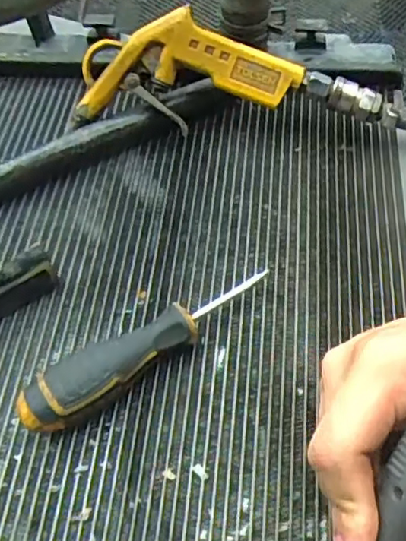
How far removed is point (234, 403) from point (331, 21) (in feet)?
4.394

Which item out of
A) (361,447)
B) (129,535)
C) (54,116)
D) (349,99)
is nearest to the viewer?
(361,447)

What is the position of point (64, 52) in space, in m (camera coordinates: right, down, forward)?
(-0.109, -0.173, 0.481)

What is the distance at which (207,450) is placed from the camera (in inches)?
12.45

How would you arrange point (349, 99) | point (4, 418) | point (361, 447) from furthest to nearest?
point (349, 99) > point (4, 418) > point (361, 447)

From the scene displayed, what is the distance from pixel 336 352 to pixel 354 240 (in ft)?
0.426

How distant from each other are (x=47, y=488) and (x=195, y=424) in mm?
79

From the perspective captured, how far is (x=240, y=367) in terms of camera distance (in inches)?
13.48

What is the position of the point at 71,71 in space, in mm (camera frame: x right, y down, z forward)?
(-103, -157, 479)

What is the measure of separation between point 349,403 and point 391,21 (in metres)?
1.422

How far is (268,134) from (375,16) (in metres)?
1.215

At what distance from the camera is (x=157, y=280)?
37.7cm

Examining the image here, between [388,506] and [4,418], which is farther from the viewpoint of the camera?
[4,418]

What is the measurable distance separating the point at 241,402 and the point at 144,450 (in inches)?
2.20

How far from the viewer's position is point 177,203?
408 mm

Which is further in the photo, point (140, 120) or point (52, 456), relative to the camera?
point (140, 120)

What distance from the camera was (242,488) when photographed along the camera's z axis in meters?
0.307

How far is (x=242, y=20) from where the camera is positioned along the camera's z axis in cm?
43.0

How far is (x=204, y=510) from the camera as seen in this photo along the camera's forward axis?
0.996ft

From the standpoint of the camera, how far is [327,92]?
39.5 cm

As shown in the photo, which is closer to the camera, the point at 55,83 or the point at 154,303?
the point at 154,303

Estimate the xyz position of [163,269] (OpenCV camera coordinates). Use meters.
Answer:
(-0.024, -0.001, 0.380)

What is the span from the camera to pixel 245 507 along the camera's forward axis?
0.991 ft
